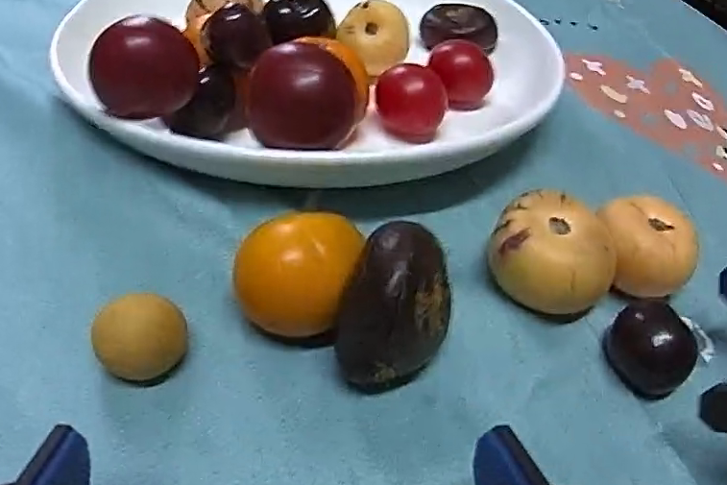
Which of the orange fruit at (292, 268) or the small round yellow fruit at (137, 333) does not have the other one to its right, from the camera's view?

The orange fruit

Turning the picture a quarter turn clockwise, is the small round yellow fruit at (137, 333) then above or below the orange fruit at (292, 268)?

Above

